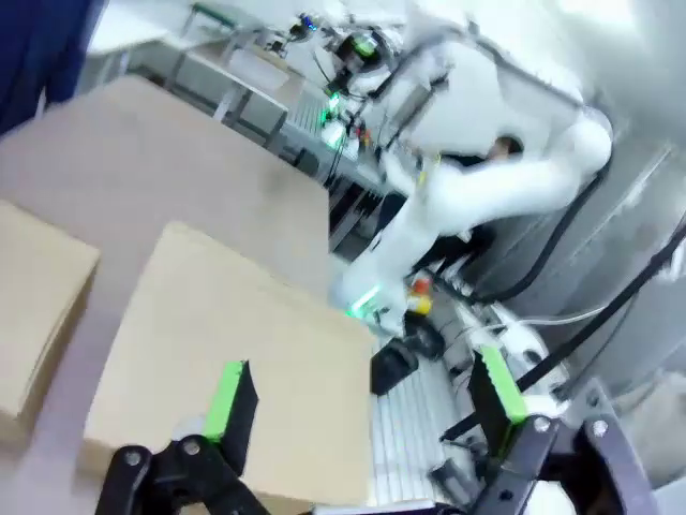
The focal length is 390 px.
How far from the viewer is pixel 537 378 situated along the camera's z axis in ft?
1.774

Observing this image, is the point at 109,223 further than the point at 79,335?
Yes

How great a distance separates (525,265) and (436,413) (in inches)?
101.49

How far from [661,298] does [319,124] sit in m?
2.161

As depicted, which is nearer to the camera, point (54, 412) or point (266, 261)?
point (54, 412)

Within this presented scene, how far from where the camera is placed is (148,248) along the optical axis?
18.24 inches

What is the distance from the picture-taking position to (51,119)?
0.485m

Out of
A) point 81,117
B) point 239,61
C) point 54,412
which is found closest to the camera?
point 54,412

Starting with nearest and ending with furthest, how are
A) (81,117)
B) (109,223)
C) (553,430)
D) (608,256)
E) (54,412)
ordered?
1. (553,430)
2. (54,412)
3. (109,223)
4. (81,117)
5. (608,256)

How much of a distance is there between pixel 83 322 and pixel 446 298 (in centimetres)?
97.2

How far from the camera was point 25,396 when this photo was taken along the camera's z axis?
0.181 metres

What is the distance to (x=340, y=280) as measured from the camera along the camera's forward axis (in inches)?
37.14

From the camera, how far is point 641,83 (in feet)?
7.098

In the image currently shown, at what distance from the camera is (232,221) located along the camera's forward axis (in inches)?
24.52

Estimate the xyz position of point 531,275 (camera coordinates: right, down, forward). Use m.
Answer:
(0.361, 0.023, 0.687)

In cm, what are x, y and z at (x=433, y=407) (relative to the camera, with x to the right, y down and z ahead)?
(21.9, 34.8, 88.0)

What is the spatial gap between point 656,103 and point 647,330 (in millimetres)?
1900

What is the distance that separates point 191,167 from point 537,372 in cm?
68.5

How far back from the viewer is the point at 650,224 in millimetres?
2223

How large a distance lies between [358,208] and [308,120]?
21.57 inches

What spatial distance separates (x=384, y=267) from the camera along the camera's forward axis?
87.9 centimetres

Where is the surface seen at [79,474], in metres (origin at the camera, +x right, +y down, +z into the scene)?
(-0.216, 0.173, 0.232)

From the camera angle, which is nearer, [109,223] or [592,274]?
[109,223]
